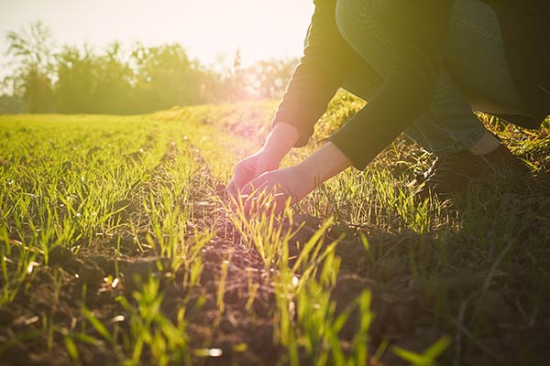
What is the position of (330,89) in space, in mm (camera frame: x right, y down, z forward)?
(285, -482, 1846)

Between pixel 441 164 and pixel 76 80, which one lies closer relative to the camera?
pixel 441 164

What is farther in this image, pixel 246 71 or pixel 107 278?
pixel 246 71

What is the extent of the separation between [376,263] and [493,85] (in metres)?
1.12

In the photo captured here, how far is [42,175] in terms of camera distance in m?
2.16

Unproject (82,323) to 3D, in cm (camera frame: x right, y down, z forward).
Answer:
(-38, 28, 72)

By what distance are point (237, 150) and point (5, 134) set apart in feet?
17.1

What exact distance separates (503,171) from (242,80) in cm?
4044

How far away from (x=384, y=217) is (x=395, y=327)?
0.75 meters

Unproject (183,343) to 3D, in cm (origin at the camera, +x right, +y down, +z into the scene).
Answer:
(-15, 26, 59)

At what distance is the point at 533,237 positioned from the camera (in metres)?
1.07

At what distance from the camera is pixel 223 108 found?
12266 mm

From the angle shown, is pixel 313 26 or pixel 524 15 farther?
pixel 313 26

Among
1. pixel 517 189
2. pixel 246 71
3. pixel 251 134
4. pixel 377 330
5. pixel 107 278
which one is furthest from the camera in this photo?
pixel 246 71

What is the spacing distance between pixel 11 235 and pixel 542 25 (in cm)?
206

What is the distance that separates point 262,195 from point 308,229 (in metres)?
0.20

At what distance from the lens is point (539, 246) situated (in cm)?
107

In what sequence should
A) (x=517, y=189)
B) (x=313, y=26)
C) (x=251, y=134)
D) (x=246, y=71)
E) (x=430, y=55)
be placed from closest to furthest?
(x=430, y=55) → (x=517, y=189) → (x=313, y=26) → (x=251, y=134) → (x=246, y=71)

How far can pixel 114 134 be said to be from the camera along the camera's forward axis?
688 cm

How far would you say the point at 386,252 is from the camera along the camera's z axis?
1077 mm

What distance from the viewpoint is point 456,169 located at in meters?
1.66

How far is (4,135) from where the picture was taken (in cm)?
620

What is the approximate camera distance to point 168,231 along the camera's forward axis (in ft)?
3.80
